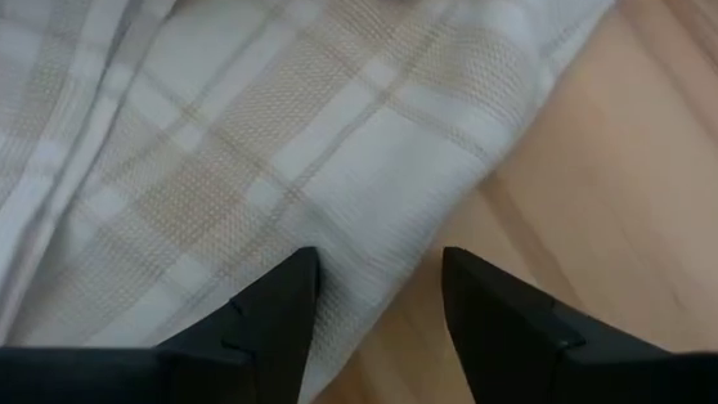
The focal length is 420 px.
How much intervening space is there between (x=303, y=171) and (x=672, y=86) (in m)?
0.11

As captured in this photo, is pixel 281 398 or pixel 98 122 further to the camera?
pixel 98 122

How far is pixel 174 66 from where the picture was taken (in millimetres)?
119

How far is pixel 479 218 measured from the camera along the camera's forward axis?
114 mm

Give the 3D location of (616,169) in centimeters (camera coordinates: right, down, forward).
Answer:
(7.1, -0.9, 11.6)

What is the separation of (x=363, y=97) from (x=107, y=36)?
0.08m

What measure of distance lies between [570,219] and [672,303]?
0.03 m

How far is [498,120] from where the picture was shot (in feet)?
0.34

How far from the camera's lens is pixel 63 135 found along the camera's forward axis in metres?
0.11

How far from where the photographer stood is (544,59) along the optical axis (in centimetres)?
11.3

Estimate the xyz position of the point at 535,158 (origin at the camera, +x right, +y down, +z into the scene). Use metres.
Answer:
(0.049, -0.012, 0.117)

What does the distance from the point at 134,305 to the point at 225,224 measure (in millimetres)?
32

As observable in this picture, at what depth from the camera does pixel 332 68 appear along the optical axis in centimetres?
11.7

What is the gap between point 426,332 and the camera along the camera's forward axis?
0.358 ft

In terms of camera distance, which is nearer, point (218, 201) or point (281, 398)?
point (281, 398)

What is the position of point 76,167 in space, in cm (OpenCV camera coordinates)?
(-7.9, -1.0, 11.3)

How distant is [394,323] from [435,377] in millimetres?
17

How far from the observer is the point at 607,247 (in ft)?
0.37

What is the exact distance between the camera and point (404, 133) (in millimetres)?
110

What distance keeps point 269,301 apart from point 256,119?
0.06 m
